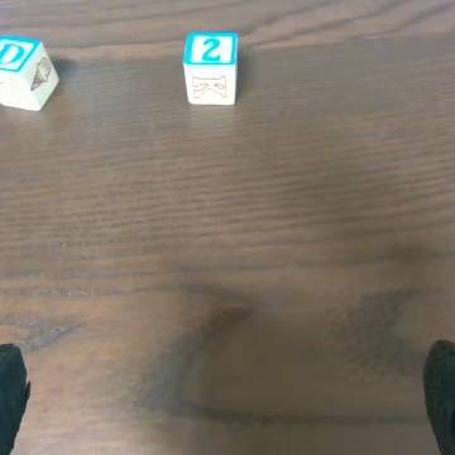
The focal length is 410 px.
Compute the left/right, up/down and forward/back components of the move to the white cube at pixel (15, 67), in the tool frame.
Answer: 11.9 centimetres left, 5.6 centimetres up, 18.1 centimetres forward
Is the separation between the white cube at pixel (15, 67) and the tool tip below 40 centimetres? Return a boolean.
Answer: True
